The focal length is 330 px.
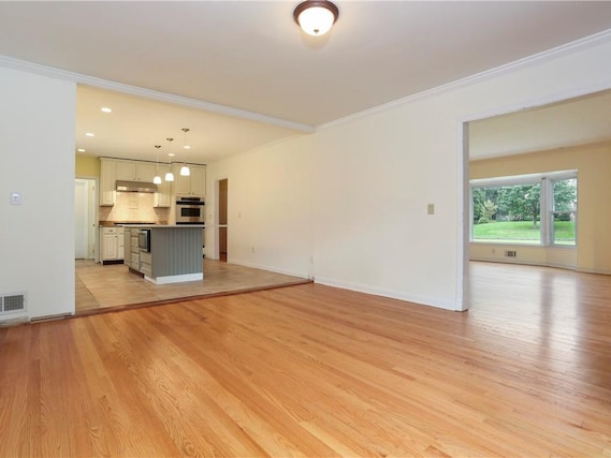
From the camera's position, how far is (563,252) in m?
7.45

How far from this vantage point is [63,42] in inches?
110

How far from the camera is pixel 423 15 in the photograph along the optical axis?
245 cm

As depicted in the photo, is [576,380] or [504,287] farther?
[504,287]

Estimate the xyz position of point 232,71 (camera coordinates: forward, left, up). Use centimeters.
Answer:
(336, 74, 160)

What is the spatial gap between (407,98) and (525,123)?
2.44 meters

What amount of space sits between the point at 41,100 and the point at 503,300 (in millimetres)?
5661

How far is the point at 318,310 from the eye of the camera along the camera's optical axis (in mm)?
3743

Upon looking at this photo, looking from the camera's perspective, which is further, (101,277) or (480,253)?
(480,253)

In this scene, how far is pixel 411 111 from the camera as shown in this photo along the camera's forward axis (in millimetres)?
4129

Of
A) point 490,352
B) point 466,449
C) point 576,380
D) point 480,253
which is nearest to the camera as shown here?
point 466,449

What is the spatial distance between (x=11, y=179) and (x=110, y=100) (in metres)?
1.61

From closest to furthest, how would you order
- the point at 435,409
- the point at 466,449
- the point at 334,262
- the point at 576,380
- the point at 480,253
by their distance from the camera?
the point at 466,449 < the point at 435,409 < the point at 576,380 < the point at 334,262 < the point at 480,253

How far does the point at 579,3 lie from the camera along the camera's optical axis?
2337mm

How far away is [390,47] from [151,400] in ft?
10.4

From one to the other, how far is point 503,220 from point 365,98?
6377 mm

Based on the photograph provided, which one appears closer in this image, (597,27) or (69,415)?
(69,415)

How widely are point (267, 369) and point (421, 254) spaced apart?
2.53 meters

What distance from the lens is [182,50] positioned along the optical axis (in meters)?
2.94

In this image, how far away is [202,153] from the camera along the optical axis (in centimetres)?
743

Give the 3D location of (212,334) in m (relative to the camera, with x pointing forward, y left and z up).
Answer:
(2.90, 0.82, -0.92)

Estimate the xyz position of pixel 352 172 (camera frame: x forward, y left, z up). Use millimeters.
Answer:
(4866, -686, 831)

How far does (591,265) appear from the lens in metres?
6.79
